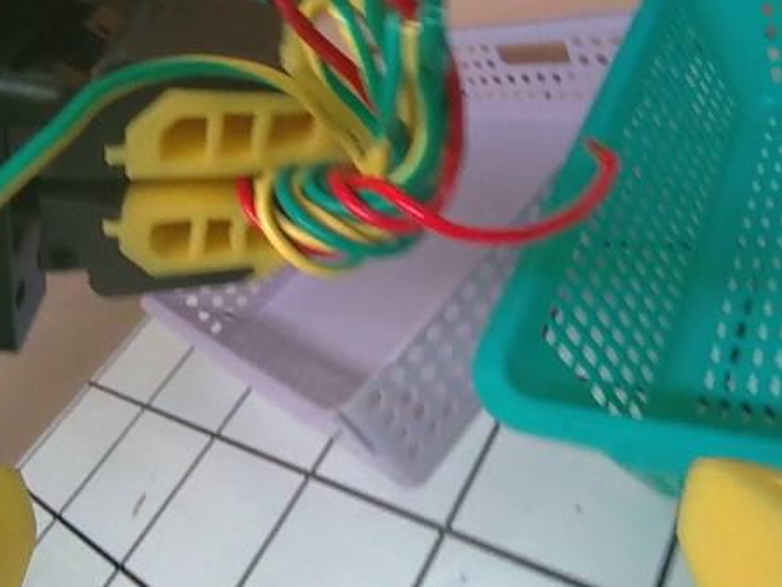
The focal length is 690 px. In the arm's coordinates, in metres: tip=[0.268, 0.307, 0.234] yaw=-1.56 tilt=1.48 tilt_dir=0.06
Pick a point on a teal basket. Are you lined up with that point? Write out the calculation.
Teal basket: pixel (709, 318)
Going straight down, the gripper lands: below the picture
Gap right in the picture ≈ 0.089 m
Gap up in the picture ≈ 0.208 m
Picture right, in the arm's axes = (cos(yaw), sin(yaw)) = (cos(-1.56), sin(-1.56)) = (0.011, -1.000)
Picture up, in the arm's axes = (-sin(yaw), cos(yaw)) = (1.000, 0.011)
Move = gap right × picture right + gap up × picture up = 0.089 × (0.011, -1.000) + 0.208 × (1.000, 0.011) = (0.209, -0.087) m
Target = tip + move = (0.268, 0.307) + (0.209, -0.087) = (0.477, 0.220) m
Length of the move = √(0.209² + (-0.087)²) = 0.226 m
Lined up (within 0.02 m)? 0.226 ≥ 0.02, so no
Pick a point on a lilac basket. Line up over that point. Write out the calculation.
Lilac basket: pixel (365, 353)
Going straight down, the gripper lands: below the picture
Gap right in the picture ≈ -0.103 m
Gap up in the picture ≈ 0.290 m
Picture right, in the arm's axes = (cos(yaw), sin(yaw)) = (cos(-1.56), sin(-1.56)) = (0.011, -1.000)
Picture up, in the arm's axes = (-sin(yaw), cos(yaw)) = (1.000, 0.011)
Move = gap right × picture right + gap up × picture up = -0.103 × (0.011, -1.000) + 0.290 × (1.000, 0.011) = (0.289, 0.106) m
Target = tip + move = (0.268, 0.307) + (0.289, 0.106) = (0.557, 0.413) m
Length of the move = √(0.289² + 0.106²) = 0.308 m
Already lined up (within 0.02 m)? 0.308 ≥ 0.02, so no
